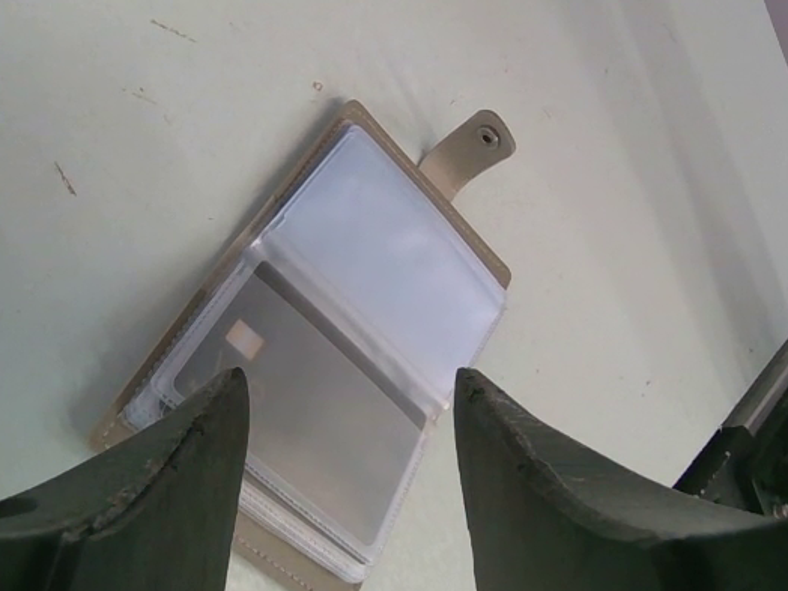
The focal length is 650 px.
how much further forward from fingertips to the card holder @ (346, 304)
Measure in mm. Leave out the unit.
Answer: 64
